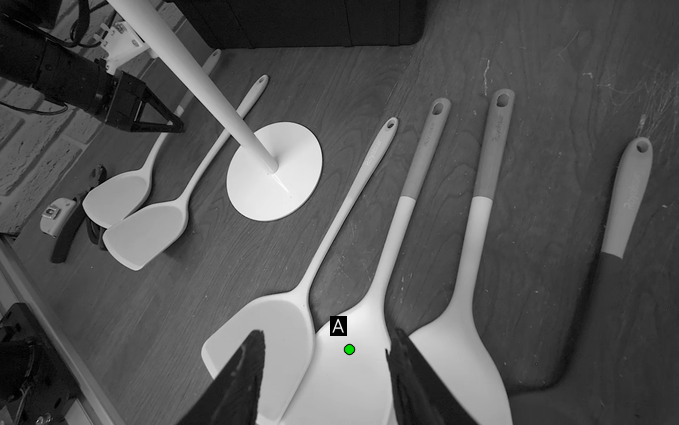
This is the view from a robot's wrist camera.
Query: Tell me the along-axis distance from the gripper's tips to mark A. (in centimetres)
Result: Roughly 8.0 cm.
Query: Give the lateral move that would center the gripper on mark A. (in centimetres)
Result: Looks like 1.9 cm to the right.
